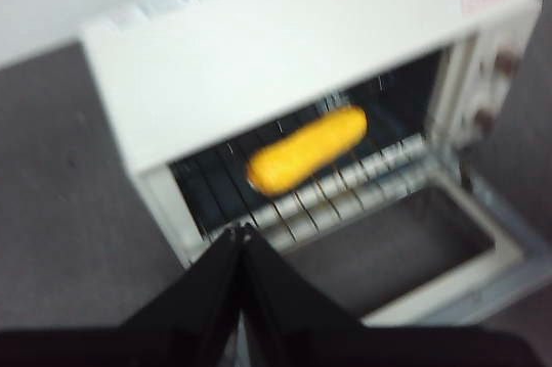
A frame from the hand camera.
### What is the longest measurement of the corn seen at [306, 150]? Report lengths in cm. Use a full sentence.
Tip to tip, the corn seen at [306, 150] measures about 12.8 cm.

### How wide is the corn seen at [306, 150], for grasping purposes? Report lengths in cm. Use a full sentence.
Side to side, the width of the corn seen at [306, 150] is about 4.4 cm.

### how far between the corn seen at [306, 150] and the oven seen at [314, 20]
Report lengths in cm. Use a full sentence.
The actual distance between the corn seen at [306, 150] and the oven seen at [314, 20] is close to 11.3 cm.

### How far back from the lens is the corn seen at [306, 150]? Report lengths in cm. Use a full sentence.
The corn seen at [306, 150] appears at a camera distance of 41.7 cm.

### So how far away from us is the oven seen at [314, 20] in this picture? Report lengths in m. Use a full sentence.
From where the picture was taken, the oven seen at [314, 20] is about 0.392 m away.

